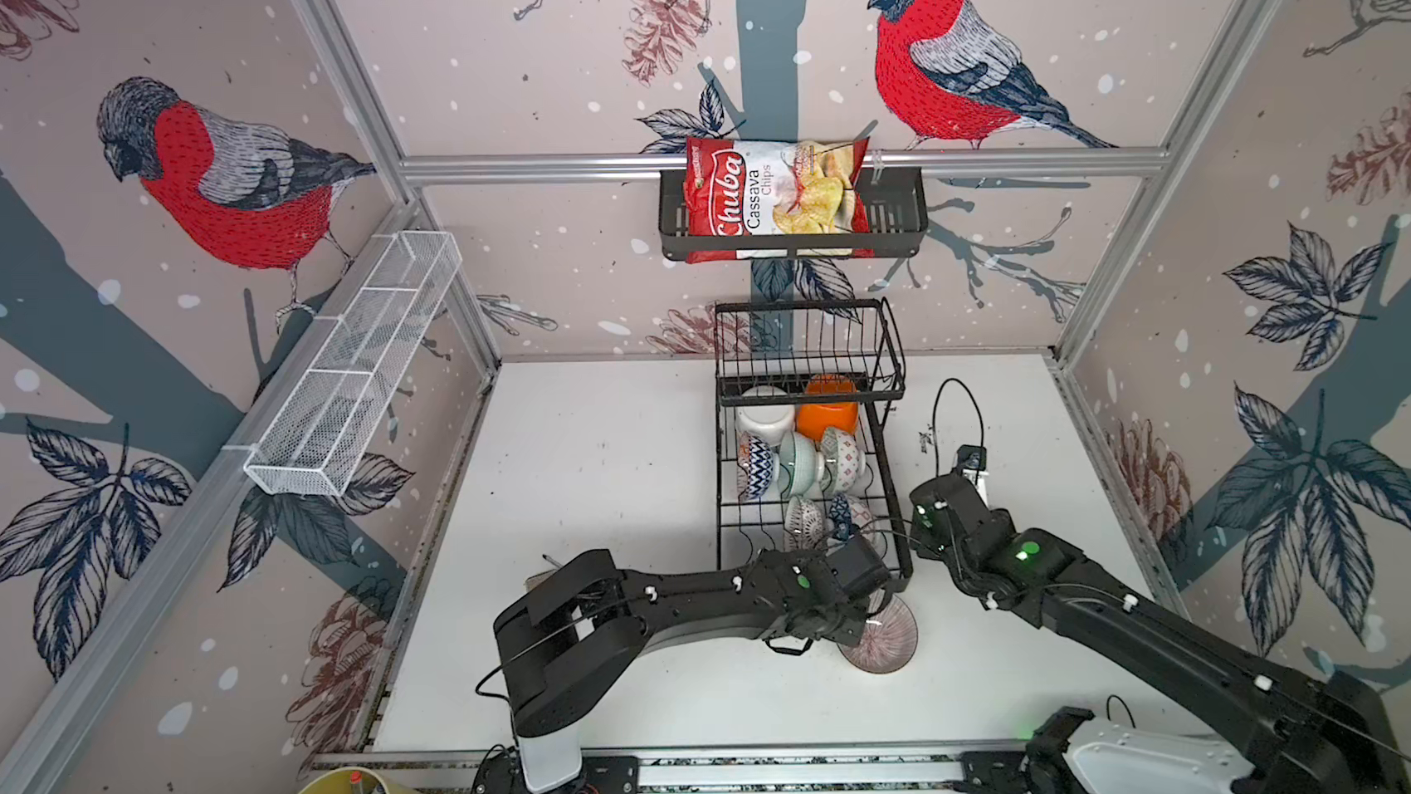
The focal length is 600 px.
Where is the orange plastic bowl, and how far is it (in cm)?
(812, 419), 103.6 cm
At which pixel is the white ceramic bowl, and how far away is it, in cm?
(767, 413), 104.0 cm
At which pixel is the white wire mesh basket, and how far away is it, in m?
(319, 436), 0.717 m
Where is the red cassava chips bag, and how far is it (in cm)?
(733, 188), 89.6 cm
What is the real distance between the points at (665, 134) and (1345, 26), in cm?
83.6
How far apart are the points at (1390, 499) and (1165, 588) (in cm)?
38.9
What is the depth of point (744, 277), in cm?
114.9
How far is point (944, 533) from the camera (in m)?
0.636
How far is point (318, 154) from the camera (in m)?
0.804
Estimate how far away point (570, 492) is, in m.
1.040
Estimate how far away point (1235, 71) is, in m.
0.830
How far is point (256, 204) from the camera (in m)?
0.708
